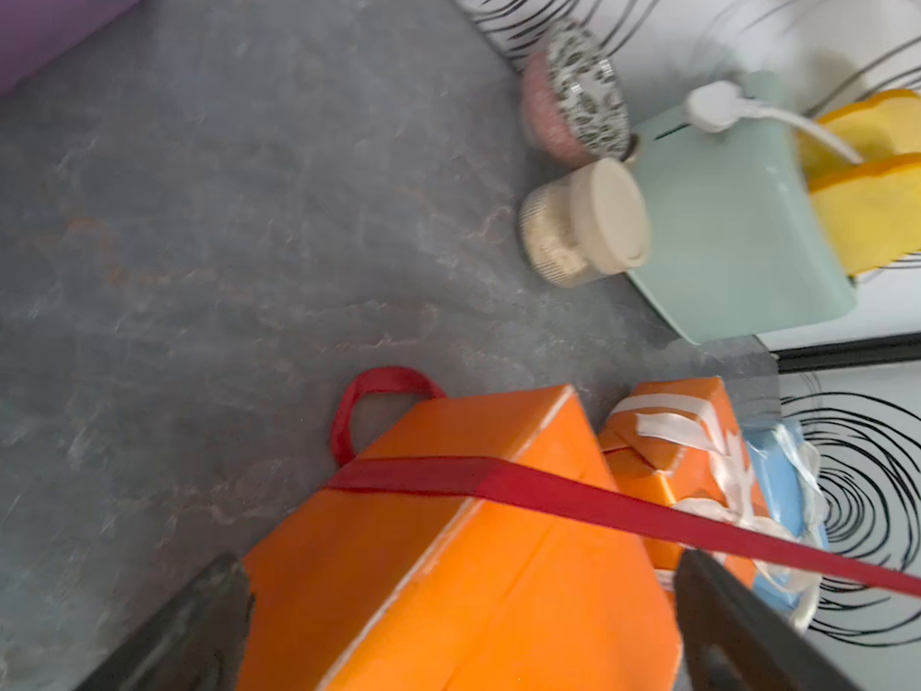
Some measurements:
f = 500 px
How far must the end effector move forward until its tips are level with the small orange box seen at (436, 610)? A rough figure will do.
0.03 m
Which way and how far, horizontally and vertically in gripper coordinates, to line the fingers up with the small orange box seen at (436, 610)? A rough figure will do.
left by 0.01 m, down by 0.06 m
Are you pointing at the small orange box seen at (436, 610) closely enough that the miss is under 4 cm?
no
